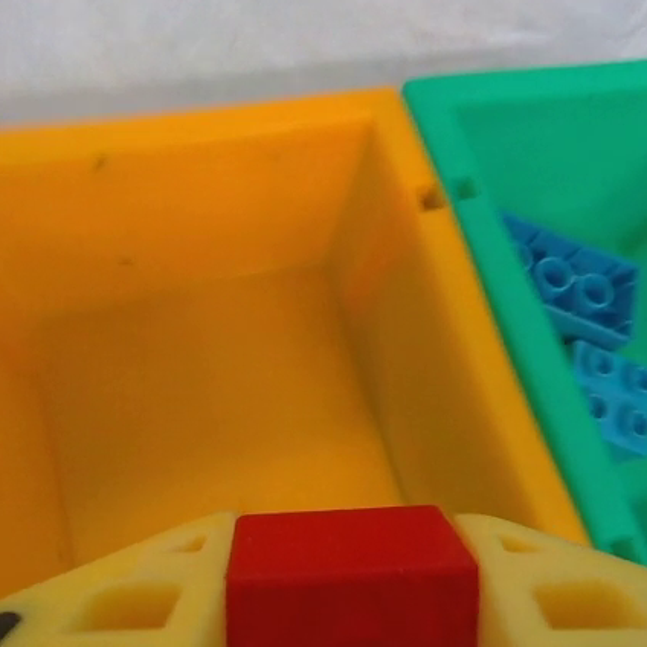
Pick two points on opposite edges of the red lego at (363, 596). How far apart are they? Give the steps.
Actual size ≈ 3.0 cm
Edges: (226, 596), (478, 596)
Apparent size = 478 - 226 = 252 px
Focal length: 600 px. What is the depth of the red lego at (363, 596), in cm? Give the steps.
Distance from the camera = focal length × actual size / apparent size = 600 × 3.0 / 252 = 7.1 cm
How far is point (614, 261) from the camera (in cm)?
21.4
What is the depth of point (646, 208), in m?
0.226
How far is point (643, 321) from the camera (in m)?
0.235
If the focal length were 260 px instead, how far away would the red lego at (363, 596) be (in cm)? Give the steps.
Distance from the camera = focal length × actual size / apparent size = 260 × 3.0 / 252 = 3.1 cm
